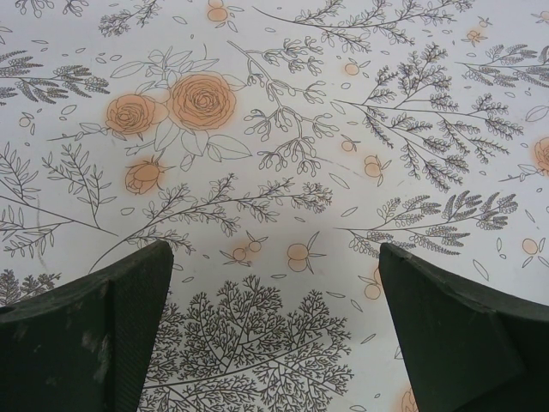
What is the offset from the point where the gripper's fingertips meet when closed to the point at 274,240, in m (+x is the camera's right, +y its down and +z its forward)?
(0.001, -0.001, 0.030)

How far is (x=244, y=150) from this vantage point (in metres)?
0.192

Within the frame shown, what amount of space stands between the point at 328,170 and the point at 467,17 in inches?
6.38

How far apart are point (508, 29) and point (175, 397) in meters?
0.313

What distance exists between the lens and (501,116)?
8.46 inches

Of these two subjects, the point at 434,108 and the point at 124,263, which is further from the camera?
the point at 434,108

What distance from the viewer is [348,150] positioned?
19.8 centimetres

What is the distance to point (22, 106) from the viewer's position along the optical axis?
18.8 centimetres

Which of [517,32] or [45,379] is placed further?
[517,32]

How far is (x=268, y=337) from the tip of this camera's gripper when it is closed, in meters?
0.048

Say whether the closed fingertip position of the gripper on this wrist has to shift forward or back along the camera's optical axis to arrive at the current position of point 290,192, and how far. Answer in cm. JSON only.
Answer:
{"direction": "forward", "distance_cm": 3.8}

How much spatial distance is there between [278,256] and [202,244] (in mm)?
40

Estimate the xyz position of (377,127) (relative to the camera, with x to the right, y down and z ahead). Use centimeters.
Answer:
(6.4, -4.8, 20.4)

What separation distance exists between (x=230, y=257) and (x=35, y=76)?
15.6 centimetres

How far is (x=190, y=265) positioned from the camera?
0.563 feet

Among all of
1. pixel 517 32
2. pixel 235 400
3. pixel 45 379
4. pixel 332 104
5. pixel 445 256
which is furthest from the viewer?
pixel 517 32

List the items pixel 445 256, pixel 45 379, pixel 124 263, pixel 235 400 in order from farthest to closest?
pixel 445 256 > pixel 235 400 > pixel 124 263 > pixel 45 379

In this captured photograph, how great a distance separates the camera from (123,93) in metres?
0.196

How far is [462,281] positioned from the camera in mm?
96

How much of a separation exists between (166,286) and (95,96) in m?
0.124

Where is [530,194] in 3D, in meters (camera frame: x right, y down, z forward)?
(0.156, -0.007, 0.201)

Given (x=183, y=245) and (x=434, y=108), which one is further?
(x=434, y=108)

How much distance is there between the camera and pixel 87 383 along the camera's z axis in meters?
0.086

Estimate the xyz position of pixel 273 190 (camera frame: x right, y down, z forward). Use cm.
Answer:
(0.1, -0.9, 18.7)

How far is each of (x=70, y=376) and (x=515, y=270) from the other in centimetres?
21.3

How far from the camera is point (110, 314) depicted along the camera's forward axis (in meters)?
0.097

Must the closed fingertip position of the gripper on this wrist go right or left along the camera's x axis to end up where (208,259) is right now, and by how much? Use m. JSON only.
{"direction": "left", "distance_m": 0.033}
